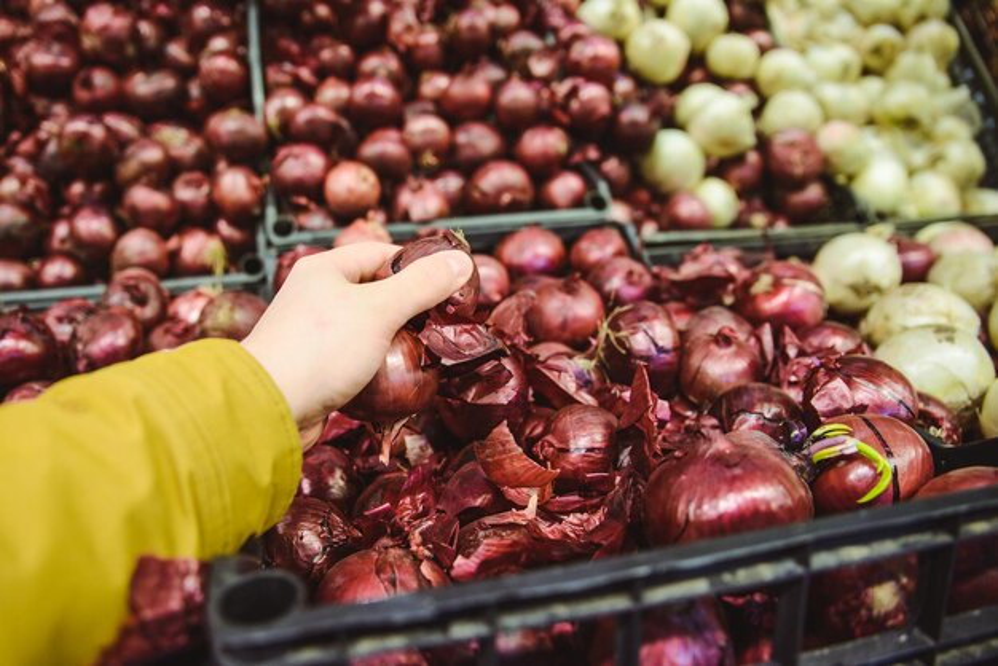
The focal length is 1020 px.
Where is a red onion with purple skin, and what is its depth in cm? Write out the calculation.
Pixel: (727, 501)
Edges: (644, 505), (799, 477)
Apparent span = sqrt((799 - 644)**2 + (505 - 477)**2) = 158 px
True span ~ 7.4 cm
Distance from the camera = focal length * true span / apparent span = 1020 * 7.4 / 158 = 47.8 cm
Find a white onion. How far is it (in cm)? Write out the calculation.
Pixel: (917, 313)
Edges: (863, 319), (973, 308)
Apparent span = sqrt((973 - 863)**2 + (319 - 308)**2) = 111 px
True span ~ 9.2 cm
Distance from the camera = focal length * true span / apparent span = 1020 * 9.2 / 111 = 84.5 cm
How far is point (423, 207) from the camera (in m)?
1.024
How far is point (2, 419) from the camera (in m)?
0.418
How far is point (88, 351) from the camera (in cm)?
80.8
